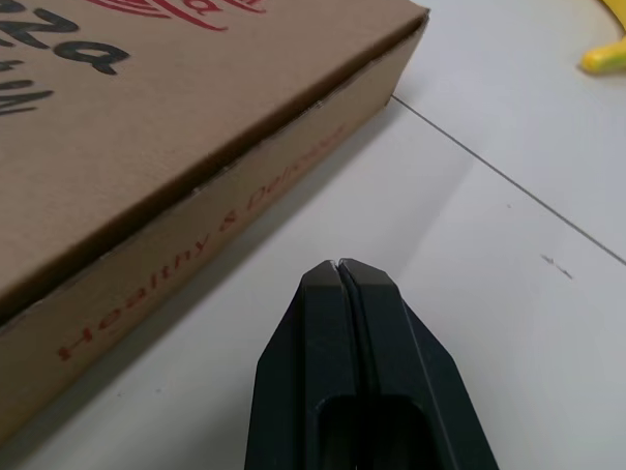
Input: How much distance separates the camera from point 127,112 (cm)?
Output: About 8.6 cm.
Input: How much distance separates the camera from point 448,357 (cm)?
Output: About 6.7 cm.
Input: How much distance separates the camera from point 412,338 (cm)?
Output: About 6.7 cm.
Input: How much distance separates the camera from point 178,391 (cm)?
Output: About 9.5 cm.
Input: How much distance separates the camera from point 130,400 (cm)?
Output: About 9.2 cm.
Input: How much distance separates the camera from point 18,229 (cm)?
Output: About 6.6 cm.
